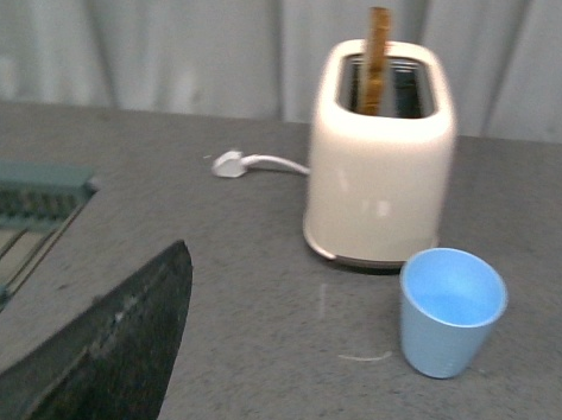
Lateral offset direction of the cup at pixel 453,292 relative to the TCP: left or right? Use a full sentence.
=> To center on the cup at pixel 453,292, the arm must translate right.
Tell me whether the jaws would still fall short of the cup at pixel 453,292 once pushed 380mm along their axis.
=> no
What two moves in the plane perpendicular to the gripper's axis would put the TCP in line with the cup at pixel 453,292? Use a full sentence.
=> It's 92mm to the right and 237mm down in the gripper's frame.
